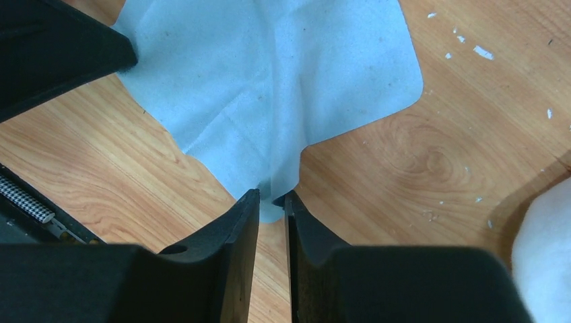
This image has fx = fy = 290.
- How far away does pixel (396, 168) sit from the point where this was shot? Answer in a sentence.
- As far as I can tell, pixel (396, 168) is 138 millimetres from the camera.
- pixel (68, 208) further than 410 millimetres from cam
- no
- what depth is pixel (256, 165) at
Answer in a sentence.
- The camera sees pixel (256, 165) at a depth of 149 millimetres.
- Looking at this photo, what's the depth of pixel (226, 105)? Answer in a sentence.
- Seen from the camera, pixel (226, 105) lies at a depth of 143 millimetres.
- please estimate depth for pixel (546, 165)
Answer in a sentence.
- Seen from the camera, pixel (546, 165) lies at a depth of 126 millimetres.
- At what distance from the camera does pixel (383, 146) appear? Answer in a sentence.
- Pixel (383, 146) has a depth from the camera of 136 millimetres.
